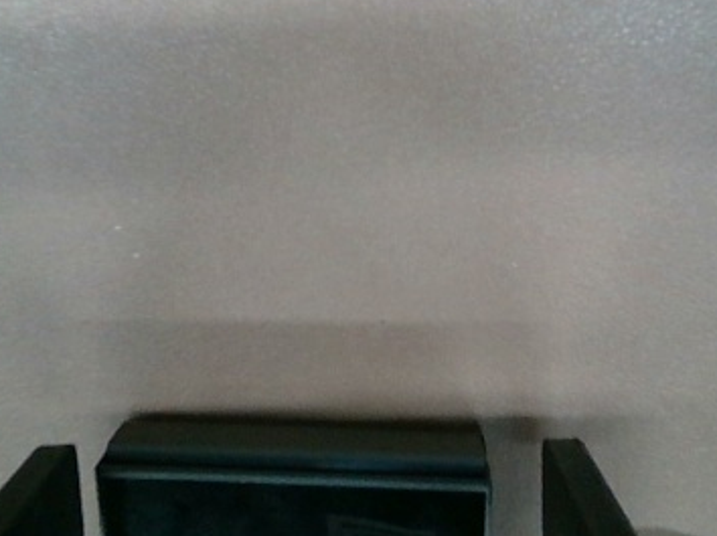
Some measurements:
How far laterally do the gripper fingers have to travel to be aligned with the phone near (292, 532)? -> Left 0.2 cm.
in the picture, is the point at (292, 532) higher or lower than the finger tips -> Lower.
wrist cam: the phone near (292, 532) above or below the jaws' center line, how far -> Down 0.3 cm.
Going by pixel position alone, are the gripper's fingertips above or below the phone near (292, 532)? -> Above.
